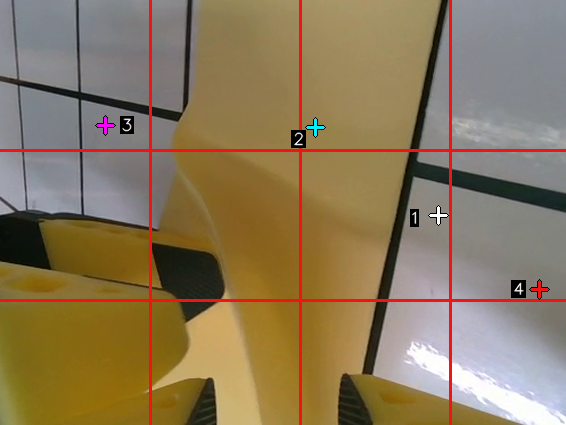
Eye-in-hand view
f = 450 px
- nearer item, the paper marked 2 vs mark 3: paper marked 2
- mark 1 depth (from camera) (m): 0.11
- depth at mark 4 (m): 0.10
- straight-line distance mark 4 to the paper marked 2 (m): 0.07
